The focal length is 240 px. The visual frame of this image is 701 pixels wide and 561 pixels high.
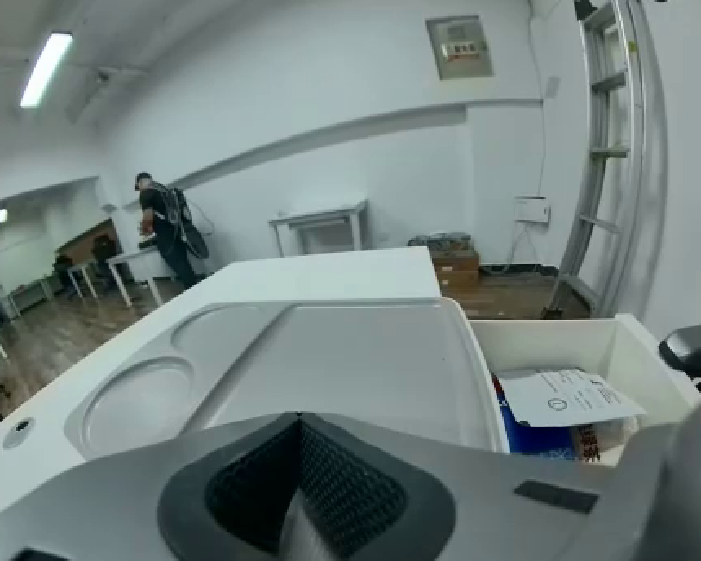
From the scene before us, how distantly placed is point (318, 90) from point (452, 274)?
2.065 metres

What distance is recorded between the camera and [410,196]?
2334mm

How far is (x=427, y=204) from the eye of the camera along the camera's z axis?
2.334 meters

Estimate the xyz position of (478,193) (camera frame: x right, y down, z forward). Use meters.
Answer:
(1.185, -0.792, 2.168)

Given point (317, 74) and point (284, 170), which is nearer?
point (317, 74)

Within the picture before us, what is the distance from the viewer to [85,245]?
9.901 ft

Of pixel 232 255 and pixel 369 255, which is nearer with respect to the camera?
pixel 369 255

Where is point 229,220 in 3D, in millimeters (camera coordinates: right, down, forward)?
(-1466, -759, 2750)

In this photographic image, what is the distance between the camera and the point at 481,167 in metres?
2.073

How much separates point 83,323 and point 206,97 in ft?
11.033

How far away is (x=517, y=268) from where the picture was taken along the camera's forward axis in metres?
2.334

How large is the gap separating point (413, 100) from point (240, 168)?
6.219 feet

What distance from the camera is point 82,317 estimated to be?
2.316m

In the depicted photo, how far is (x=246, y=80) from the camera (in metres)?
2.012

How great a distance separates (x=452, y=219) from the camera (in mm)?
2349

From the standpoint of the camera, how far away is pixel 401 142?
2.153 m

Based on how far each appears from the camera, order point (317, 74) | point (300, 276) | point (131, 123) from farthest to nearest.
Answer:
point (131, 123) > point (317, 74) > point (300, 276)

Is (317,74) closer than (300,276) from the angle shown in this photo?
No

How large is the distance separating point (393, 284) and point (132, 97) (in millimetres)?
4303

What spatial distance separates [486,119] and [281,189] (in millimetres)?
2079

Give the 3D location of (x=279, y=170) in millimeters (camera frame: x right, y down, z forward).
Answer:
(-712, -1180, 2423)

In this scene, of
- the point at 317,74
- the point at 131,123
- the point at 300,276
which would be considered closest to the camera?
the point at 300,276

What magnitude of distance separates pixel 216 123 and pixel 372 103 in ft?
5.560
